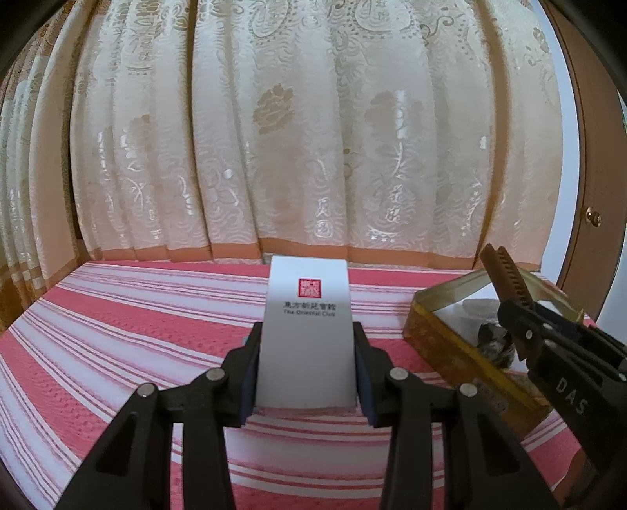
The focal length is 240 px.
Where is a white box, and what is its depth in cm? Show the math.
Position in the image: (308, 333)
Opposite edges: (261, 335), (353, 340)
Span in pixels = √((353 - 261)² + (340 - 335)²) = 92 px
Physical span ≈ 4.0 cm
Depth = focal length · physical span / span in pixels = 240 · 4.0 / 92 = 10.4 cm
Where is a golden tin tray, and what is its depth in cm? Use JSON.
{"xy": [438, 336], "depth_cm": 19.7}
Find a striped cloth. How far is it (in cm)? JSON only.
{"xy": [117, 333], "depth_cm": 22.8}
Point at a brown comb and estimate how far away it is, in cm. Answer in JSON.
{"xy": [506, 275], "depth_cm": 12.6}
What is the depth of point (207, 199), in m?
0.354
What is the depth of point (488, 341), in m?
0.179
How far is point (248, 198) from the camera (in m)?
0.375
